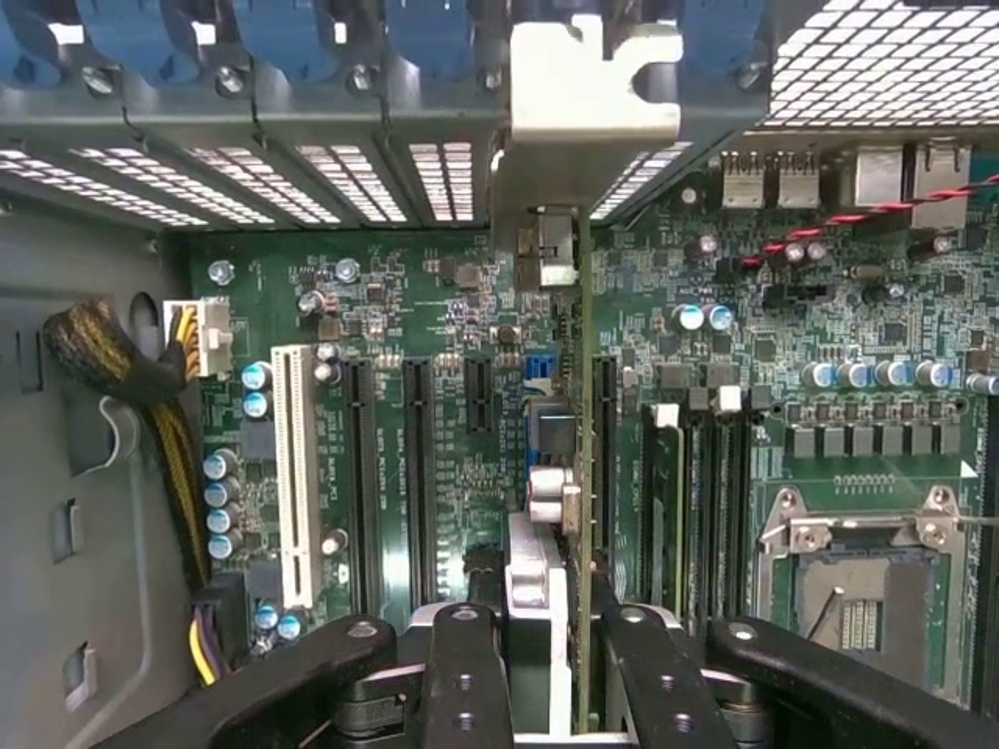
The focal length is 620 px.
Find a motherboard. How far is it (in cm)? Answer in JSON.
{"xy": [775, 425], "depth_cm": 21.3}
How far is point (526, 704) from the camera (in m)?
0.112
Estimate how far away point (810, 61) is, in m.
0.126
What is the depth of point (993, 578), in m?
0.216
